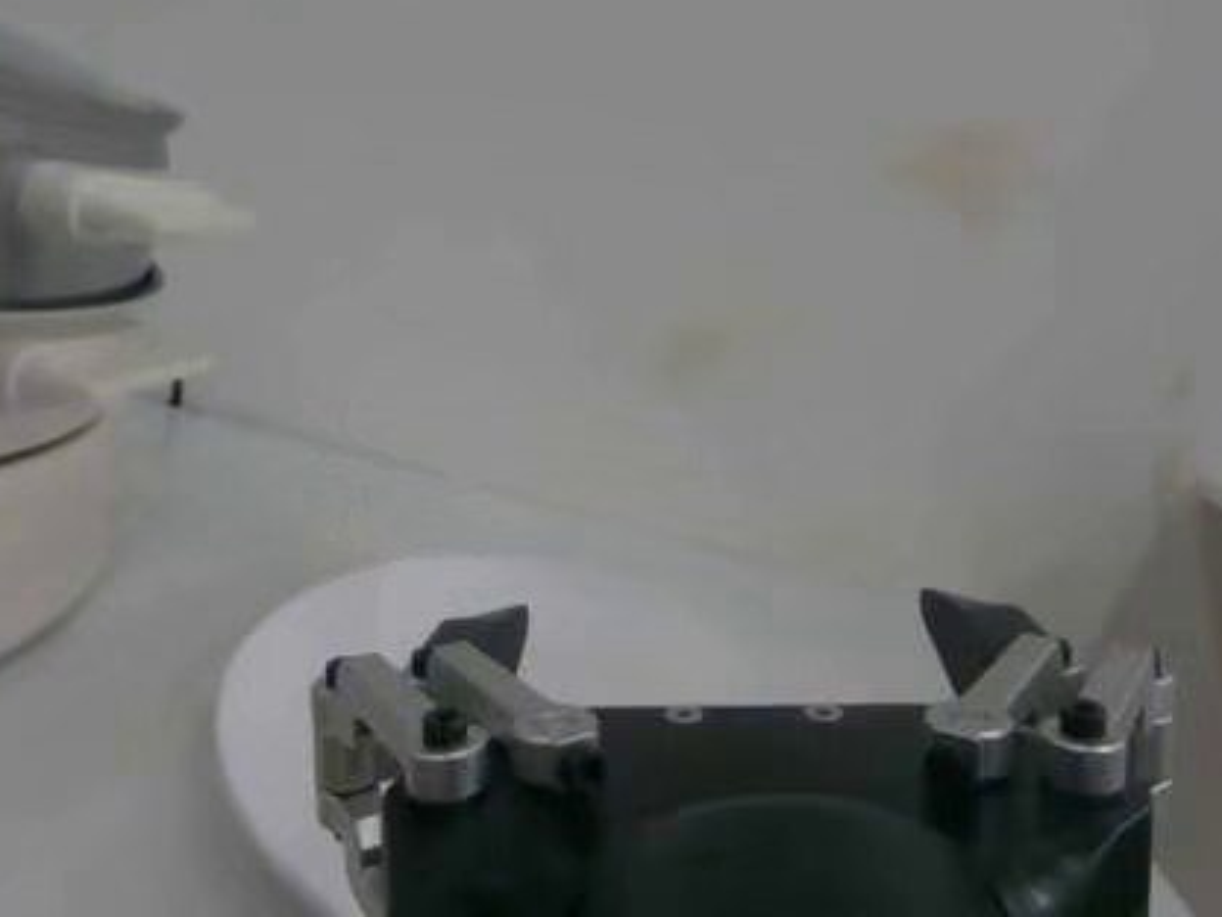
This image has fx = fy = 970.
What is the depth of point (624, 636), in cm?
52.8
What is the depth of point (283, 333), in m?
0.72
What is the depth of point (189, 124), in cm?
69.2
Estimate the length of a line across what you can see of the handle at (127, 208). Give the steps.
Real span: about 8.8 cm
Edges: (21, 195), (252, 224)
Span in the image = sqrt((252 - 21)^2 + (224 - 195)^2) = 233 px
